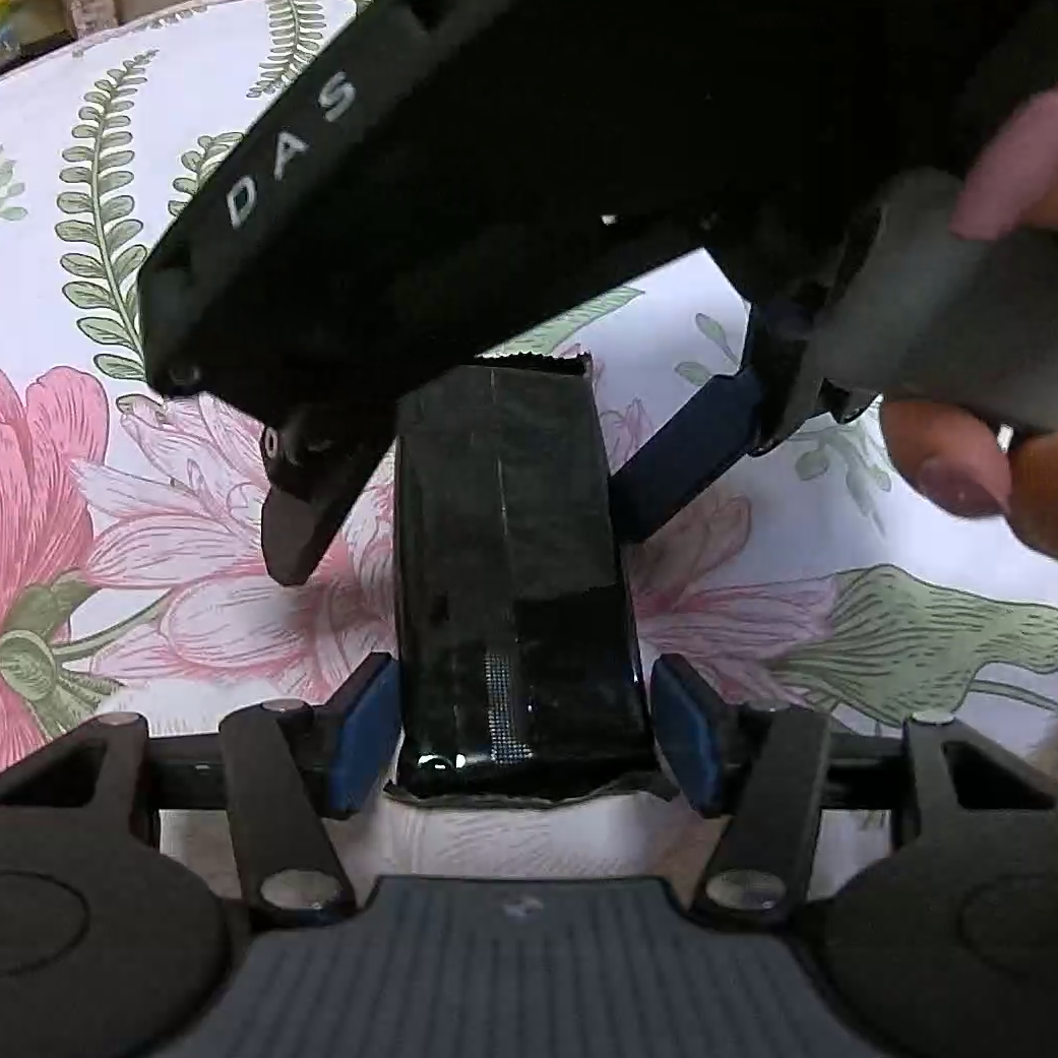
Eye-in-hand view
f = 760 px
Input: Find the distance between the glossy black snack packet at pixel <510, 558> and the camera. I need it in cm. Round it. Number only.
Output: 16
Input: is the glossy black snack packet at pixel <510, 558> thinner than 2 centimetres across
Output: no
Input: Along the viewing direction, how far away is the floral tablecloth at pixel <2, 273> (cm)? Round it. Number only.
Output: 22
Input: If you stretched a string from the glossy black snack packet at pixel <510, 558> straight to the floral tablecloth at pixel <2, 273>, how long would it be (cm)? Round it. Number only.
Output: 22
